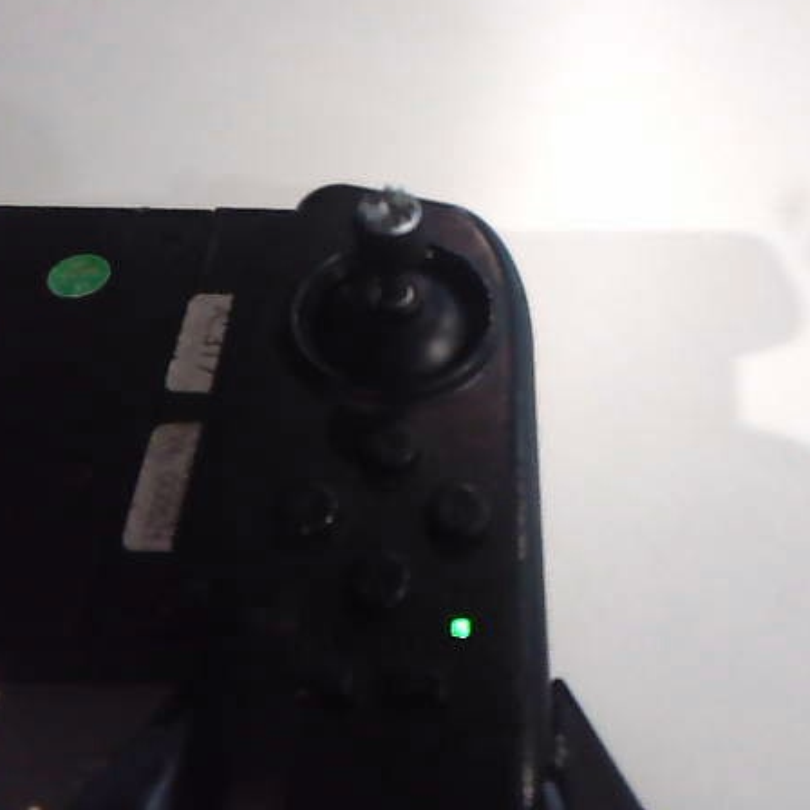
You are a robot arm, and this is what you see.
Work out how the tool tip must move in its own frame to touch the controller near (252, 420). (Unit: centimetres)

left: 2.0 cm / up: 1.6 cm / forward: 3.3 cm

